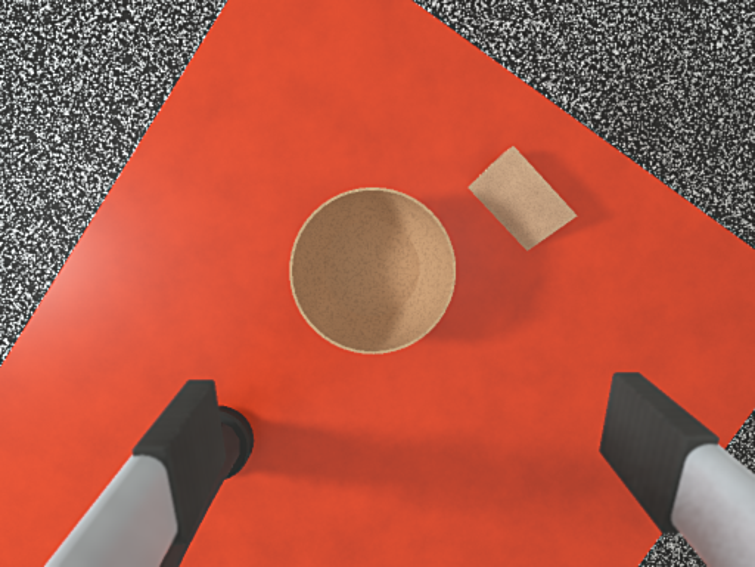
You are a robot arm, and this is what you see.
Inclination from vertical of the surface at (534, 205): 55 deg
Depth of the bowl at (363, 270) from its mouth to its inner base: 74 millimetres
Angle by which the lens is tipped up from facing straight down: 5 deg
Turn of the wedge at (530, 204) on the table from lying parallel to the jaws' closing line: 46 deg
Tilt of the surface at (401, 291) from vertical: 89 deg
